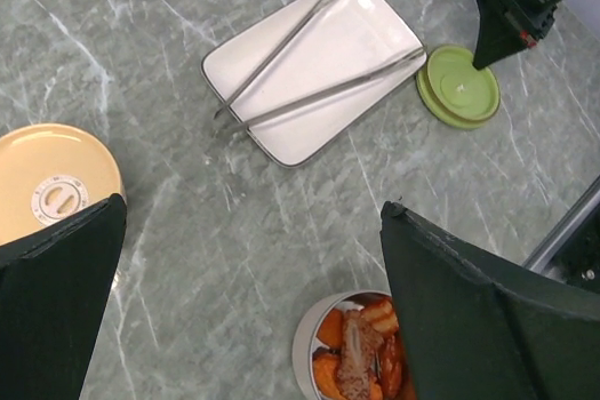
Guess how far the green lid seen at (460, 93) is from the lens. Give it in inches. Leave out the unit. 22.0
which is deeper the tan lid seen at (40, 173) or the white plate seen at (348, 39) white plate
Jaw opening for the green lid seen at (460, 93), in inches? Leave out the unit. 4.1
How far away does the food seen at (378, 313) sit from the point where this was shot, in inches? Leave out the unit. 16.1
